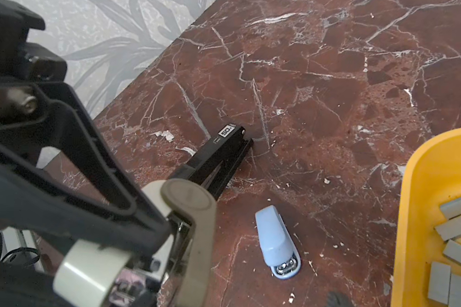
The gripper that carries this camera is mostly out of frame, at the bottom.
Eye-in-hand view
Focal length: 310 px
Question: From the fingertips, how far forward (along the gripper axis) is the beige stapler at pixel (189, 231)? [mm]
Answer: 24 mm

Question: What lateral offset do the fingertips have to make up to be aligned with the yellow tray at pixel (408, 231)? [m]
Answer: Right by 0.118 m

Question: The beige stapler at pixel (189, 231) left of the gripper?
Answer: Yes

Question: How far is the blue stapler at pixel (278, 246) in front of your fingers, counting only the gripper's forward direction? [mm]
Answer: 131 mm

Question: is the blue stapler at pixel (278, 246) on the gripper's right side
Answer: Yes

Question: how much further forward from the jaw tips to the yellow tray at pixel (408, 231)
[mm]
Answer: 96 mm

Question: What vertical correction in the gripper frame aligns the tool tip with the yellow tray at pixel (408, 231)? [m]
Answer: Down by 0.066 m

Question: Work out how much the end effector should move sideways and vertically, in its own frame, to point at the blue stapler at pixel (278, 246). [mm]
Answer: Right by 37 mm, down by 115 mm

